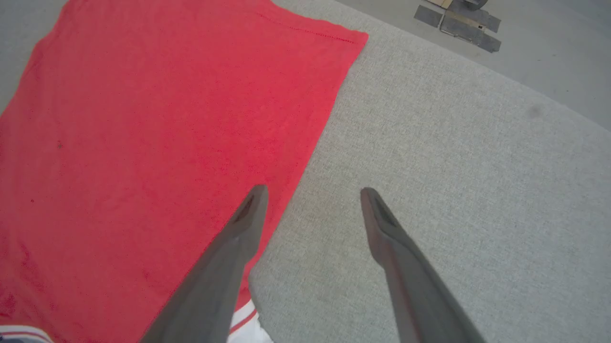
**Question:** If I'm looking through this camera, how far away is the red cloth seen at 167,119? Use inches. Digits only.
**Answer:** 9.0

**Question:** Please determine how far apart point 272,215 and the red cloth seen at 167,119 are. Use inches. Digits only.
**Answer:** 5.5

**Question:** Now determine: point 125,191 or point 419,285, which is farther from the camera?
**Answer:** point 125,191

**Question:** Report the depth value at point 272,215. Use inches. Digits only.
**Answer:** 8.1

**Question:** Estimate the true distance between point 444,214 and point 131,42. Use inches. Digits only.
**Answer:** 14.3

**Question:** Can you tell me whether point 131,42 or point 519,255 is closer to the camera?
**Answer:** point 519,255

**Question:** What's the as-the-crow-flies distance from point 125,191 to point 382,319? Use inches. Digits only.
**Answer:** 10.2

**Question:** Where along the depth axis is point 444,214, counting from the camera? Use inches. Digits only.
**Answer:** 8.4

